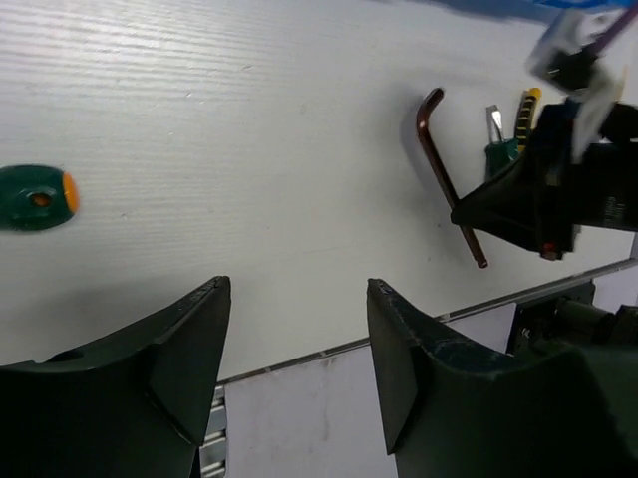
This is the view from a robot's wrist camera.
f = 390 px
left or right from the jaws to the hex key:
Right
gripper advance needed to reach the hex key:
23.0 cm
